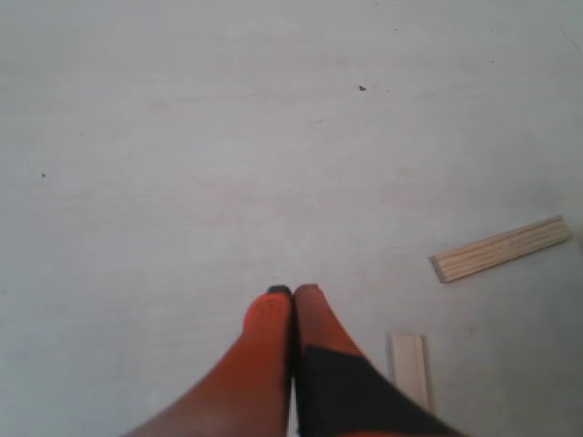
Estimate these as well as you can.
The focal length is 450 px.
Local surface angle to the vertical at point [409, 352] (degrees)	87
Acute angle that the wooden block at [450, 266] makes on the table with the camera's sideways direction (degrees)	20
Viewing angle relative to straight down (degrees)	26
